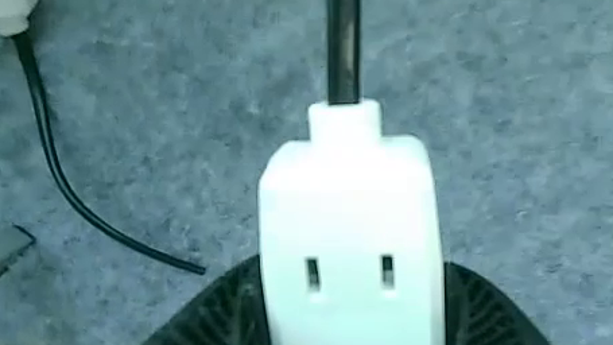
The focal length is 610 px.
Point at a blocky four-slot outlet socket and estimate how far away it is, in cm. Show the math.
Position in the image: (345, 236)
Edges: (260, 269), (443, 258)
Apparent size = sqrt((443 - 260)^2 + (269 - 258)^2) = 183 px
Real size: about 3.4 cm
Distance from the camera = focal length * real size / apparent size = 610 * 3.4 / 183 = 11.3 cm
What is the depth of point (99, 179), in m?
0.258
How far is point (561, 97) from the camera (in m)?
0.205
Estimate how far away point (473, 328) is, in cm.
10.7
